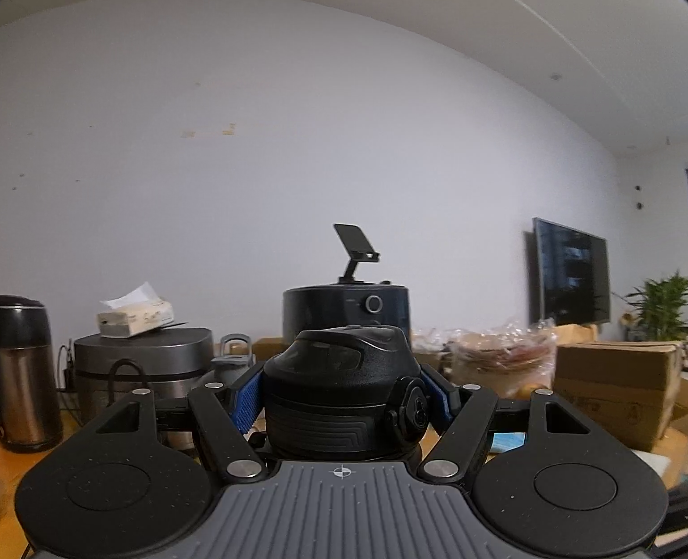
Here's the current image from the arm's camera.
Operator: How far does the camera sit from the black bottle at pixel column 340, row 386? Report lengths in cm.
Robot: 10.2cm.
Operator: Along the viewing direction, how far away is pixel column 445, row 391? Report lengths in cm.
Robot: 10.6cm.
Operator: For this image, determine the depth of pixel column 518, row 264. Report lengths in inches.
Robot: 57.2in.
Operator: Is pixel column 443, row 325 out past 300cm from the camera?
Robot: No.
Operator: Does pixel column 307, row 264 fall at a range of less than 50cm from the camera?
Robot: No.
